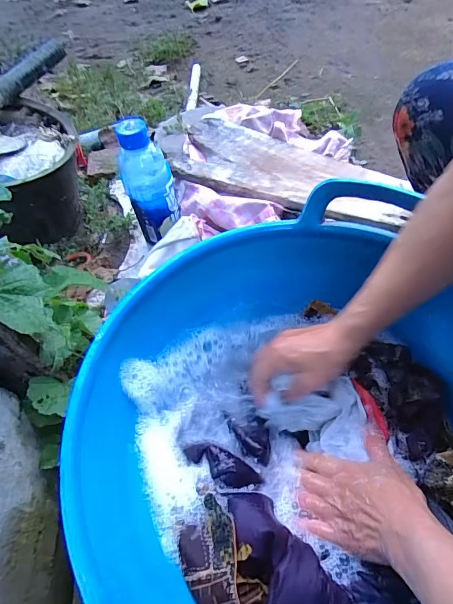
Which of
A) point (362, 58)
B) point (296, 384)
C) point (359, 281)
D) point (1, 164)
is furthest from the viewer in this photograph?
point (362, 58)

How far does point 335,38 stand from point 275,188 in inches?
38.55

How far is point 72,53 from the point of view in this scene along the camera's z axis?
1.307 m

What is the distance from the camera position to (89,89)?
3.586 feet

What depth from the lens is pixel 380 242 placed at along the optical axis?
0.391 m

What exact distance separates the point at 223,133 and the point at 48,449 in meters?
0.554

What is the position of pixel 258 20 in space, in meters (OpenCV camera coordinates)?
(0.115, -0.990, 1.335)

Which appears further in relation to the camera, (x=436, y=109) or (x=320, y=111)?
(x=320, y=111)

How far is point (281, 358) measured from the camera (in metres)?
0.376

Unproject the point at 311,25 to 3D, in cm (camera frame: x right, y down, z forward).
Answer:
(29.5, -94.9, 129.4)

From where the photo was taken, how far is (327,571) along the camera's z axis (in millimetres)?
328

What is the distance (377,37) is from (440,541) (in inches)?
56.68

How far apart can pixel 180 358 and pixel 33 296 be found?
6.23 inches

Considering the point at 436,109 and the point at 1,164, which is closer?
the point at 436,109

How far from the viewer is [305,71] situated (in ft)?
3.669

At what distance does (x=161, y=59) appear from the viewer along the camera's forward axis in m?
1.189

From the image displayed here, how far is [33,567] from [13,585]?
32mm

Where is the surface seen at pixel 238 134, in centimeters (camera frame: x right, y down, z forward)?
(2.2, -29.4, 66.7)

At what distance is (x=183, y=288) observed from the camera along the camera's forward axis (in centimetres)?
40.7

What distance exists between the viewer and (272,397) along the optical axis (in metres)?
0.400

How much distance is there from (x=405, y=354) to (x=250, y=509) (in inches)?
9.03

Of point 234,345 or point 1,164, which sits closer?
point 234,345

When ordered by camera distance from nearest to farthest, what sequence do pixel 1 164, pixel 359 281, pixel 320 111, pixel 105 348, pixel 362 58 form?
pixel 105 348
pixel 359 281
pixel 1 164
pixel 320 111
pixel 362 58
